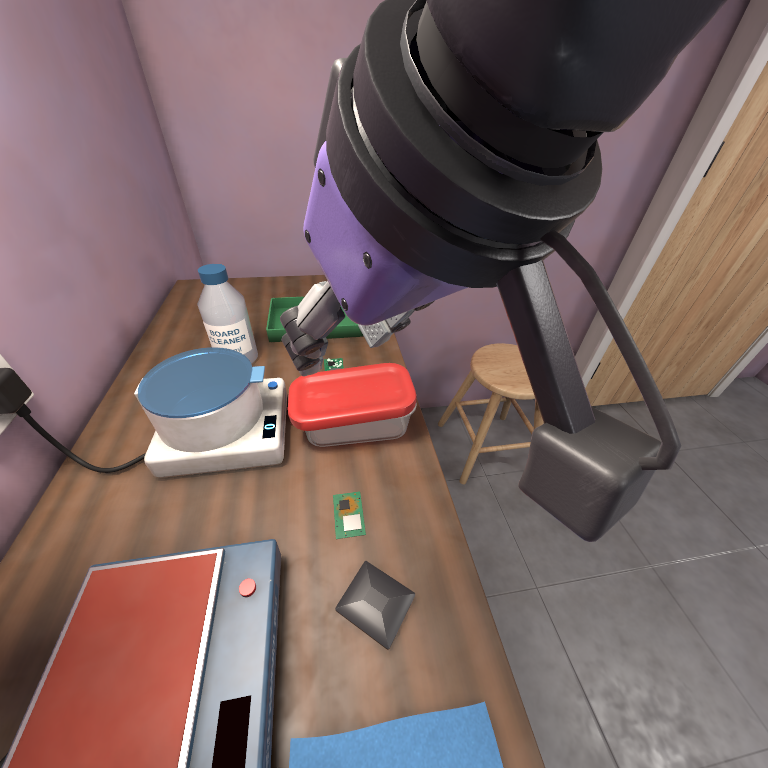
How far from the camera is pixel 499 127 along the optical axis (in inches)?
2.53

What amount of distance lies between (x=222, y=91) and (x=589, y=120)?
109.9cm

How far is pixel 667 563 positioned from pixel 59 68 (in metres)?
1.914

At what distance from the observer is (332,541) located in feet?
1.280

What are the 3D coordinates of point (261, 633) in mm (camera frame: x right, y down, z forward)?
(-102, 208, 291)

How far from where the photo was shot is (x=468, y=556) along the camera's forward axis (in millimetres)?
383

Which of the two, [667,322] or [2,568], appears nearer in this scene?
[2,568]

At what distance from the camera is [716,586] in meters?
1.126

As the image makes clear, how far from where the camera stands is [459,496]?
4.385ft

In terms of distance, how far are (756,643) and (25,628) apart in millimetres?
1657

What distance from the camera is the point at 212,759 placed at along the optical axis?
0.775ft

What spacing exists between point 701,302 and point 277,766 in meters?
1.875

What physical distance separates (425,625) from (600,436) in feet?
1.079

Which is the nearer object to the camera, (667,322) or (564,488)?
(564,488)

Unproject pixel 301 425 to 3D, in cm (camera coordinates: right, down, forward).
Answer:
(-10.4, 5.2, 43.8)

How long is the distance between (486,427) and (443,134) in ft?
4.054

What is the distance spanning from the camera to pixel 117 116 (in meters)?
0.671

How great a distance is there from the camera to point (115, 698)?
0.821ft

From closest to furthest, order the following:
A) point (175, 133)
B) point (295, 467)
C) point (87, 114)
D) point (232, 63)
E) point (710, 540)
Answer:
point (295, 467) < point (87, 114) < point (232, 63) < point (175, 133) < point (710, 540)

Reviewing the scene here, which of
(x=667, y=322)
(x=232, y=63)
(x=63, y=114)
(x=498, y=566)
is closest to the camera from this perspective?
(x=63, y=114)

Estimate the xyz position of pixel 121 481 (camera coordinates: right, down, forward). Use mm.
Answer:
(-329, 122, 437)

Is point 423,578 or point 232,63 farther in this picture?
point 232,63

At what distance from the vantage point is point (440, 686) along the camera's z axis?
0.984ft
